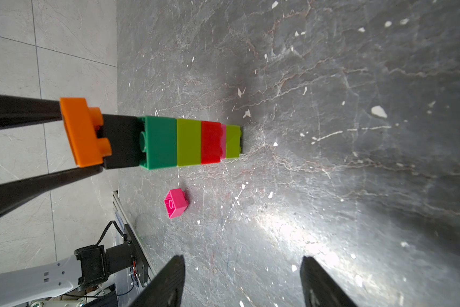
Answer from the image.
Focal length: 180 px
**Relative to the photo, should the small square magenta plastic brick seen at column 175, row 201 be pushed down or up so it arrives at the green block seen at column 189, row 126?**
up

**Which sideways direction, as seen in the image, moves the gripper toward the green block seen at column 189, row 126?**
left

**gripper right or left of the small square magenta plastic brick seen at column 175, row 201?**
right

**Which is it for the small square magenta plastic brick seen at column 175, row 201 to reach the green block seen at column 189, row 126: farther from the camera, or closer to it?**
closer

